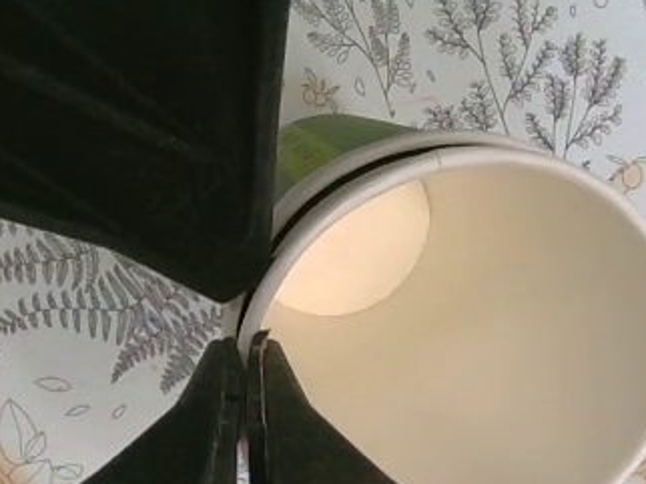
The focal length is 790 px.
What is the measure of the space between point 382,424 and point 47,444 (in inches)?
5.90

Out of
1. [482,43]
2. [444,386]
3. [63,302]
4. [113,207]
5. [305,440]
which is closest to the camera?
[305,440]

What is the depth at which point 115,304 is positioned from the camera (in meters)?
0.282

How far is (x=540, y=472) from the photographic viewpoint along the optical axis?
0.175 meters

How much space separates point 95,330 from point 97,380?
0.019 metres

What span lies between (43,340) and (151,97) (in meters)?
0.194

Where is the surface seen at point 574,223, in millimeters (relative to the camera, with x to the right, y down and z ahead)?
(50, -4, 164)

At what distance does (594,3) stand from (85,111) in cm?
25.3

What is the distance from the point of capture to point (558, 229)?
169 millimetres

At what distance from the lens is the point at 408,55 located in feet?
0.964

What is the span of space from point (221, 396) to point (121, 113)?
4.2 centimetres

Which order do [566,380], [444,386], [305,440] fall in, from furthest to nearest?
[444,386], [566,380], [305,440]

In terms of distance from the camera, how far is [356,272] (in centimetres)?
21.4

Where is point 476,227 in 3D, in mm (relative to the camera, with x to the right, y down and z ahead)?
(36, -3, 190)

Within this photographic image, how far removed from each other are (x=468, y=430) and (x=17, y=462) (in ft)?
0.584

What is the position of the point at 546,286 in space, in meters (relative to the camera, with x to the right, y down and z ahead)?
(0.050, 0.010, 0.182)

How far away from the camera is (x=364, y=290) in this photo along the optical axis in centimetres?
21.7

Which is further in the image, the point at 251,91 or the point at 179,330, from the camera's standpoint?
the point at 179,330

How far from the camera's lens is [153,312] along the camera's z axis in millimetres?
286

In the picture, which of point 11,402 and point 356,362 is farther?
point 11,402

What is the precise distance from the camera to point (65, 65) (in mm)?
100

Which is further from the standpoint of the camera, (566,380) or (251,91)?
(566,380)

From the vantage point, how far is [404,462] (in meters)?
0.188
